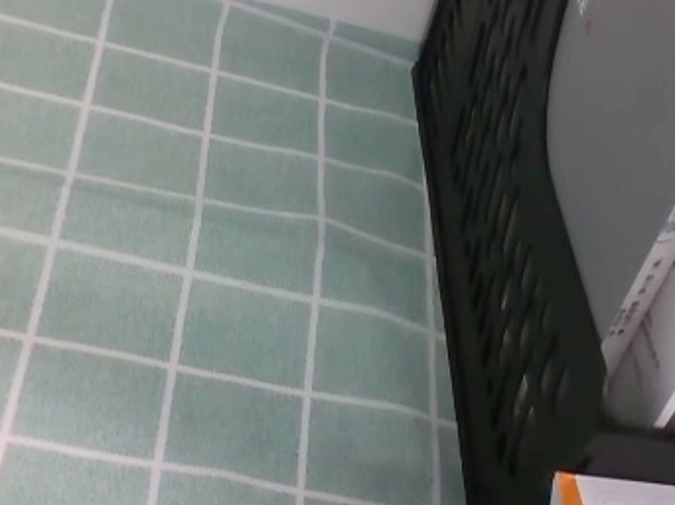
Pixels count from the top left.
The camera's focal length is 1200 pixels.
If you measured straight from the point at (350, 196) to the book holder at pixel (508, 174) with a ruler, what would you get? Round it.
10 cm
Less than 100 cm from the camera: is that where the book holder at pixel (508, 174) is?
Yes
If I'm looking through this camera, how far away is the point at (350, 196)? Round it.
52 cm
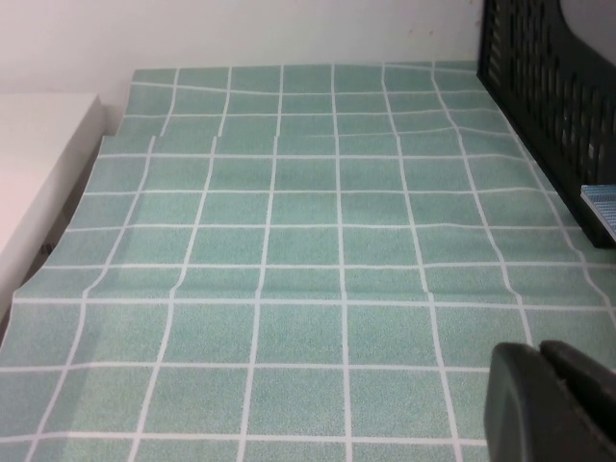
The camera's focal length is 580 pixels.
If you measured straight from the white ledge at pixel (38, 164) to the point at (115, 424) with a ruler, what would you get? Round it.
26 cm
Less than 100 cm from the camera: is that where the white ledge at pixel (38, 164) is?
Yes
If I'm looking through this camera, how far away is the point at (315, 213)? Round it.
41 cm
